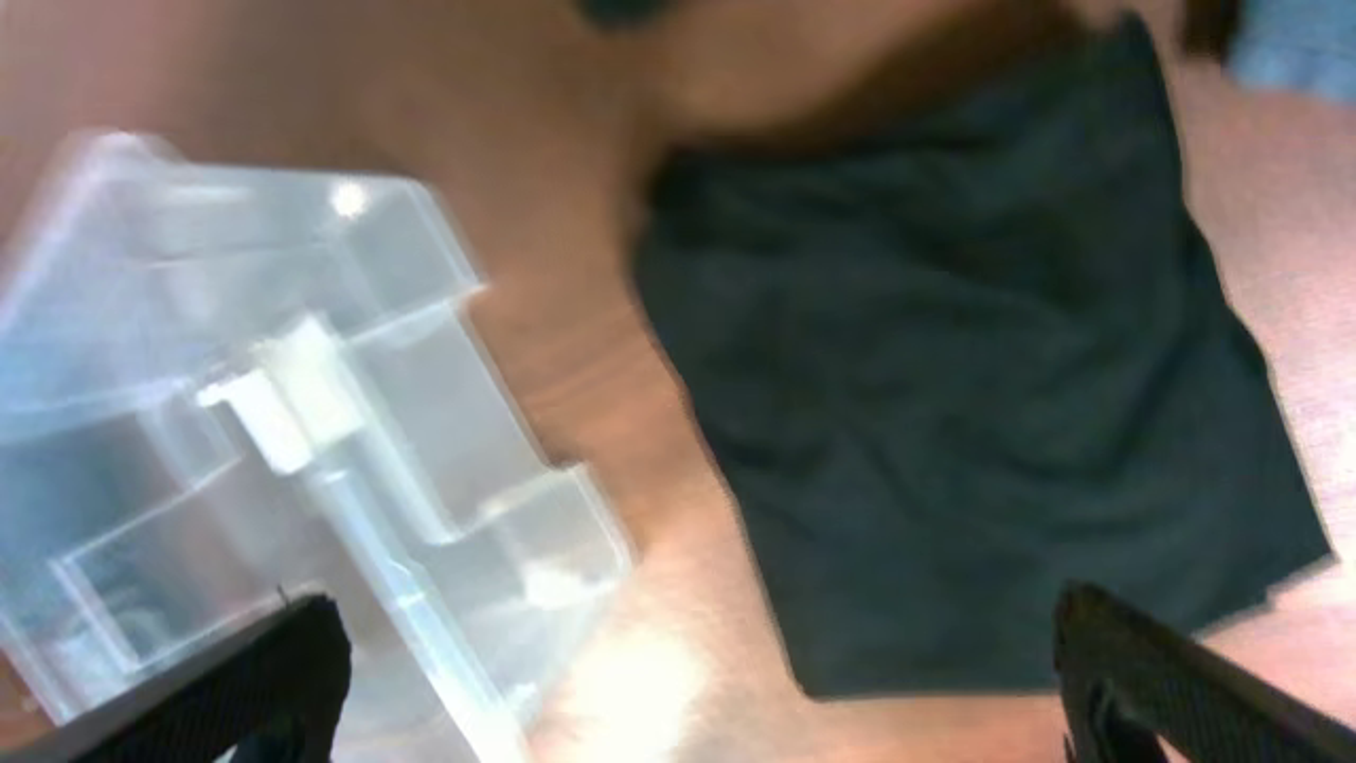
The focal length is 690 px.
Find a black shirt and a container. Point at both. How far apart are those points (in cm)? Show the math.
Black shirt: at (956, 363), depth: about 25.8 cm
Container: at (318, 363), depth: about 26.2 cm
Gap across the image: about 24.2 cm
Depth gap = 26.2 - 25.8 = 0.4 cm
Distance = sqrt(gap across the image^2 + depth gap^2) = sqrt(24.2^2 + 0.4^2) = 24.2 cm
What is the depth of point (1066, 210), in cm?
22.8
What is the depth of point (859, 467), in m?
0.29
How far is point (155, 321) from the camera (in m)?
0.39
